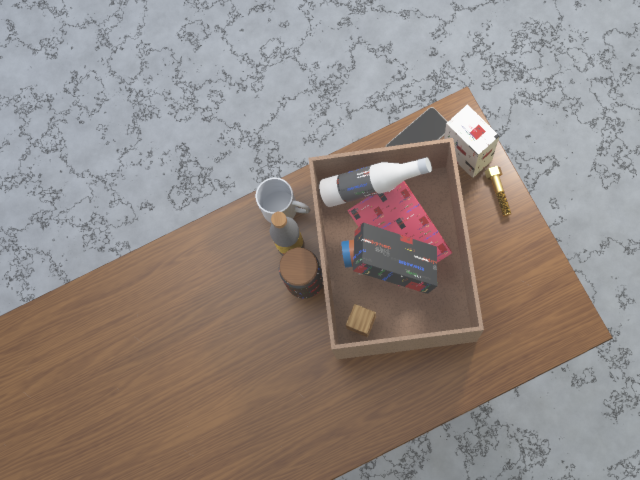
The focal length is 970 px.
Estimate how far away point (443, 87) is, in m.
2.91
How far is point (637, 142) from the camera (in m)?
2.82
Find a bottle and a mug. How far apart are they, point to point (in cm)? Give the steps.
Bottle: pixel (285, 233), depth ≈ 196.4 cm
Mug: pixel (278, 199), depth ≈ 216.0 cm
Offset across the image ≈ 8.0 cm
Depth offset = 216.0 − 196.4 = 19.6 cm
Total distance = √(offset across the image² + depth offset²) = √(8.0² + 19.6²) = 21.2 cm
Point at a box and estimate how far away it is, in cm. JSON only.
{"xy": [471, 140], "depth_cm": 199.3}
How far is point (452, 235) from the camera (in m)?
2.11
